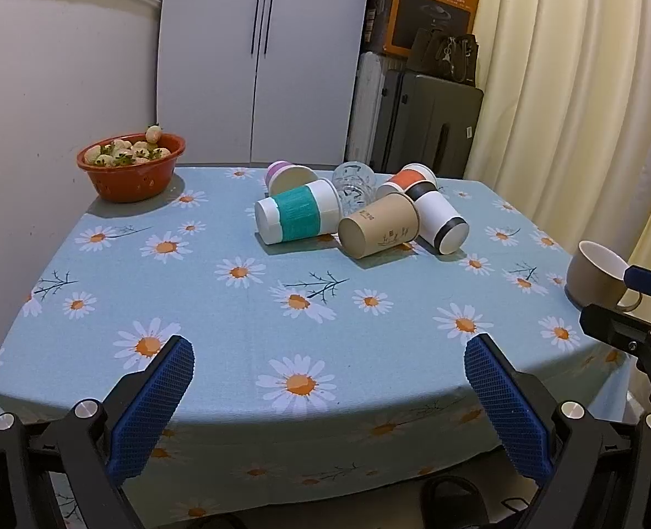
The distance between the camera and the beige mug seen at 597,275 comes out to 13 inches.
From the lens, point 215,398 is about 9 inches away.
The scene depth at the brown cup seen at 378,226 is 15 inches.
Depth-wise, of the teal-sleeved cup seen at 297,212 and the blue daisy tablecloth seen at 242,311, the nearer is the blue daisy tablecloth.
Looking through the camera, point 46,160 is about 23 inches away.
Point 232,383 sits 10 inches from the camera.
The real-world distance between the blue daisy tablecloth seen at 242,311 and the brown cup seen at 378,226 is approximately 7 inches.
The depth of point 305,61 is 57 inches.
